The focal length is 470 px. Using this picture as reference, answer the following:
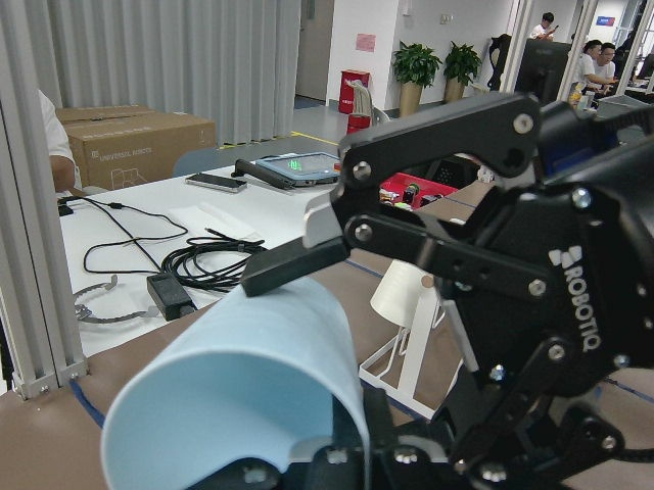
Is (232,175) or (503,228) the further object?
(232,175)

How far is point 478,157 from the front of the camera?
0.14 metres

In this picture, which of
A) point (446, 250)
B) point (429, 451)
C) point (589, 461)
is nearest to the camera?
point (429, 451)

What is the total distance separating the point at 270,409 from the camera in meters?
0.18

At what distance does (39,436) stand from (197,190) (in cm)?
92.4

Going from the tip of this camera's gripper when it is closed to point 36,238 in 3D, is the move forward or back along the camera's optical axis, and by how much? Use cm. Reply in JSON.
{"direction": "forward", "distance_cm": 27.7}

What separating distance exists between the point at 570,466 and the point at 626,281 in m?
0.08

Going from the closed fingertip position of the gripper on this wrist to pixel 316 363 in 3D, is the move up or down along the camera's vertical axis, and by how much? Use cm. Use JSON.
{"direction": "up", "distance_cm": 2.7}

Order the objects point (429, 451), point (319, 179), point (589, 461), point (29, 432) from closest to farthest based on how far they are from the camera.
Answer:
point (429, 451) < point (589, 461) < point (29, 432) < point (319, 179)

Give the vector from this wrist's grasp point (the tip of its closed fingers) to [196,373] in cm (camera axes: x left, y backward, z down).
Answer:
(5.9, -0.7, -1.3)

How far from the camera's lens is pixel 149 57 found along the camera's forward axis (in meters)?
3.55

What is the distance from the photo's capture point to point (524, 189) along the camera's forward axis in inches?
5.82

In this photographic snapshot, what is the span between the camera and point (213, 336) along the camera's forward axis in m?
0.13

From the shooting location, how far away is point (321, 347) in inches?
5.41

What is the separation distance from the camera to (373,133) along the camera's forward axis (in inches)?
5.65

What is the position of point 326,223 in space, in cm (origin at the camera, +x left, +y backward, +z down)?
(0.1, -14.7, -0.7)

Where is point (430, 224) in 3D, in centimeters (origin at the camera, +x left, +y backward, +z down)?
(-3.3, -15.7, -0.8)

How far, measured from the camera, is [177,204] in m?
1.20

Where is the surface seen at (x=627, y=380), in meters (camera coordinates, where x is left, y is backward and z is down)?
(-0.394, -0.624, 0.176)

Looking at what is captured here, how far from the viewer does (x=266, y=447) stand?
0.580 feet

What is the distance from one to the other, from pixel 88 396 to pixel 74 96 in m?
3.37

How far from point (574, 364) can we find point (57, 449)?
1.552ft

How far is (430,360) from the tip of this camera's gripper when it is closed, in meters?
0.49

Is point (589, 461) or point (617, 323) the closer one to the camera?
point (617, 323)

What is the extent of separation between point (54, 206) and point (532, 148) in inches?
17.17

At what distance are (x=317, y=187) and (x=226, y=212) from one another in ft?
1.08

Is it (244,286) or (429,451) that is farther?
(244,286)
